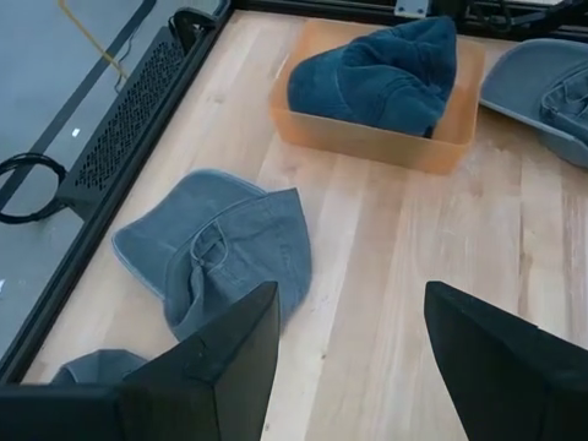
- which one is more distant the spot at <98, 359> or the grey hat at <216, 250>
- The grey hat at <216, 250>
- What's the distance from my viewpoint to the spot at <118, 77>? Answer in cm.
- Approximately 192.9 cm
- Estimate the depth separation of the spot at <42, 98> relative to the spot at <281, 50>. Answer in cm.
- Approximately 126.3 cm
